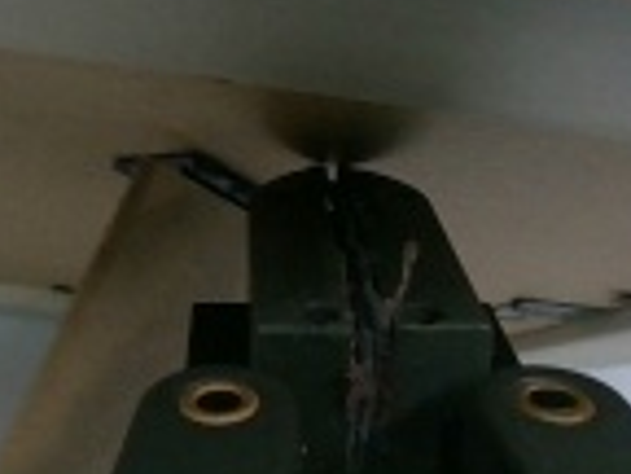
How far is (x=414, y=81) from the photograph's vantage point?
0.235 feet

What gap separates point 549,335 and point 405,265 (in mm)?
160

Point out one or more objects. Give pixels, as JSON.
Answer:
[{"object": "brown prop leg", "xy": [81, 370]}]

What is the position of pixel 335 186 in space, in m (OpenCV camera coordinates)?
(0.002, -0.006, 0.110)

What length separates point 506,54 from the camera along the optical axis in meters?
0.068

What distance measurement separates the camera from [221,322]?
0.097 m

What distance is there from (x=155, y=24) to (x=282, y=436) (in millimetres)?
31

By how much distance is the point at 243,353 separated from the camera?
0.313ft

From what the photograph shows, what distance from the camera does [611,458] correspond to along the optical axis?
69 millimetres

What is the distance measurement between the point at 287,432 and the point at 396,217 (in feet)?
0.117

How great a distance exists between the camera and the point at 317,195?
10.5 centimetres

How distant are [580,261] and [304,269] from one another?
4.37 inches

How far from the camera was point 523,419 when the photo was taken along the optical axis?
0.073m

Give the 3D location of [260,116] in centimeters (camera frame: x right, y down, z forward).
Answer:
(-0.6, -1.4, 10.9)

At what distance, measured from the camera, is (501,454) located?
0.069 m
